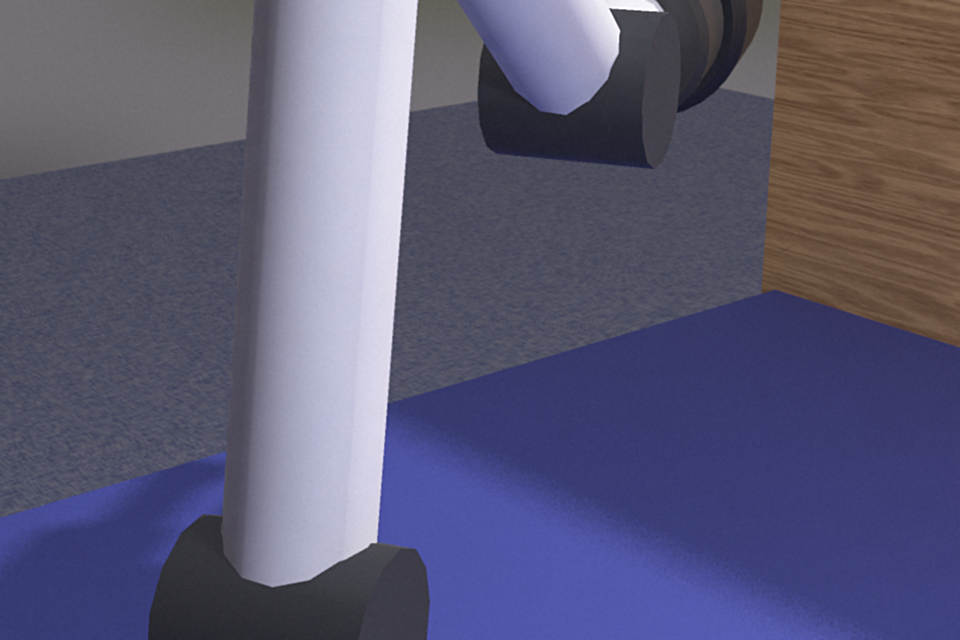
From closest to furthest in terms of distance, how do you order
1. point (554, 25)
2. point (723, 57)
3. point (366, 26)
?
point (366, 26) < point (554, 25) < point (723, 57)

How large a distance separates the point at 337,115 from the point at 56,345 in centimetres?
342.3

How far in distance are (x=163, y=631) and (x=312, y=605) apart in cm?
4.2

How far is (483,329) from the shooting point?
3.871 metres

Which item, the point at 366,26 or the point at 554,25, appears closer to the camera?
the point at 366,26

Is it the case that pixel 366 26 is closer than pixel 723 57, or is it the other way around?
pixel 366 26

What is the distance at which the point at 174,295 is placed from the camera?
4.073 meters

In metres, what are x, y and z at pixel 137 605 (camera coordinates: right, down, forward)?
(-0.147, 0.122, 0.746)

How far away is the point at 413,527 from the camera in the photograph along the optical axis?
82.1cm

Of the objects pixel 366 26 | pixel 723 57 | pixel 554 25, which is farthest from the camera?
pixel 723 57

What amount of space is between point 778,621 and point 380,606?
33.1cm

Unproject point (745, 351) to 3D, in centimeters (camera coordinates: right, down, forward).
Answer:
(16.1, 1.9, 105.6)

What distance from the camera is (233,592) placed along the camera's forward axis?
0.452 metres

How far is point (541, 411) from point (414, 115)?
505.3cm

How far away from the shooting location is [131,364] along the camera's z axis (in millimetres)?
3637

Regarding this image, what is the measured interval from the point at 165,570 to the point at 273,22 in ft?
0.478

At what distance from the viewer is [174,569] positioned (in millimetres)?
459

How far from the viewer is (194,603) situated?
1.489 ft

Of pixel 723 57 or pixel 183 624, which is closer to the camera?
pixel 183 624

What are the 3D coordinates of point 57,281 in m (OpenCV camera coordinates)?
(-1.010, -0.092, 4.164)

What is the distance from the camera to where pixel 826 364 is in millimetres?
1036

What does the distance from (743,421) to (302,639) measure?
1.779 ft

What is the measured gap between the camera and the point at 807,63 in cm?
111.2
